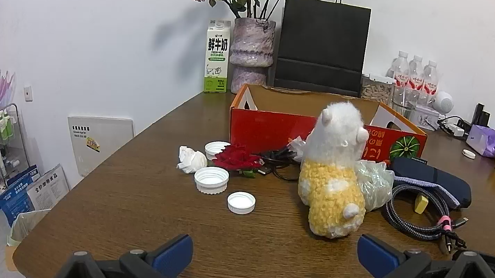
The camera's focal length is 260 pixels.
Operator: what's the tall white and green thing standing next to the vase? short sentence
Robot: It's a milk carton.
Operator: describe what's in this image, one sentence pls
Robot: A brown table holds a white and yellow plush toy, an open box, white lids, a flower, cables, water bottles and a vase, with two gripper fingers at the bottom edge.
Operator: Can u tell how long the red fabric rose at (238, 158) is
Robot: 6.2 cm
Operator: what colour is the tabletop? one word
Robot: Brown
